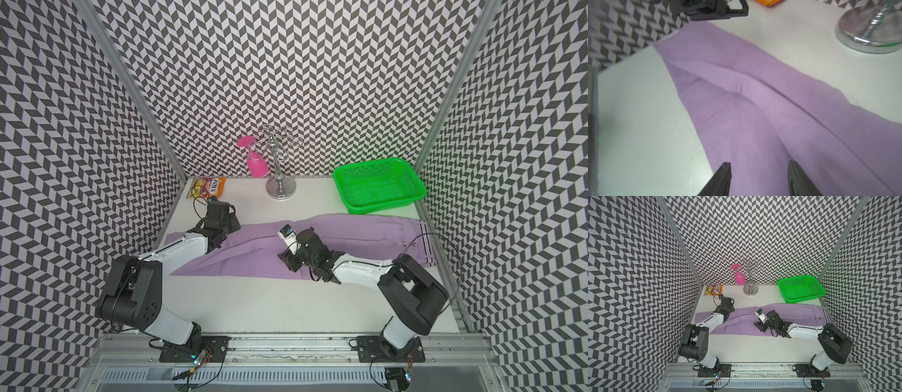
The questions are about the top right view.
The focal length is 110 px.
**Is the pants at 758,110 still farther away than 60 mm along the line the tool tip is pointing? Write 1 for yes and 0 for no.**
1

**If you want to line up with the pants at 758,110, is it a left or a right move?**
Right

